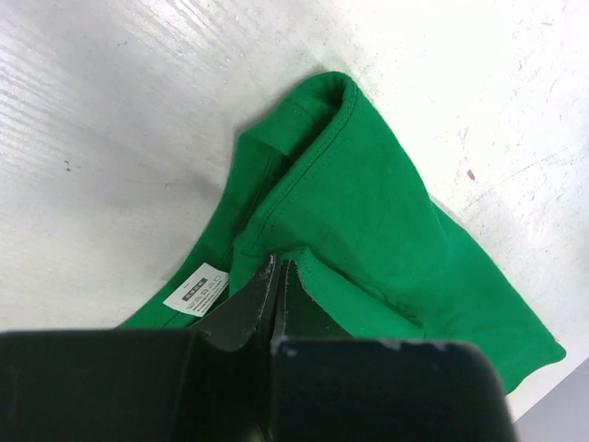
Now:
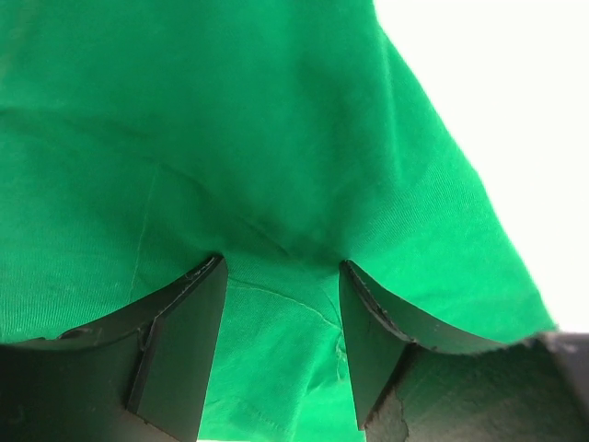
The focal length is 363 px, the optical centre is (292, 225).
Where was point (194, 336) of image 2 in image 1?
on the gripper
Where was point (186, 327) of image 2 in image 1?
on the gripper
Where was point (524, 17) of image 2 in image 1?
out of view
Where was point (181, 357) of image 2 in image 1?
on the gripper
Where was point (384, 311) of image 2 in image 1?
on the gripper
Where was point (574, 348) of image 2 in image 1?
on the gripper
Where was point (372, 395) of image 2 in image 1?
on the gripper
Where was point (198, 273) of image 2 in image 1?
on the gripper
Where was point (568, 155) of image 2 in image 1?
out of view
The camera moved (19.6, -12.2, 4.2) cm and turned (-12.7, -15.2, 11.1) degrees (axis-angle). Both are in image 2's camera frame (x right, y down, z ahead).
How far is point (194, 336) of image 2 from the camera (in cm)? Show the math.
In image 1: it moves with the camera, so can't triangulate
Depth ~ 10.9 cm
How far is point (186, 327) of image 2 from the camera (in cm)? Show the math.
In image 1: it moves with the camera, so can't triangulate
Depth ~ 10.0 cm
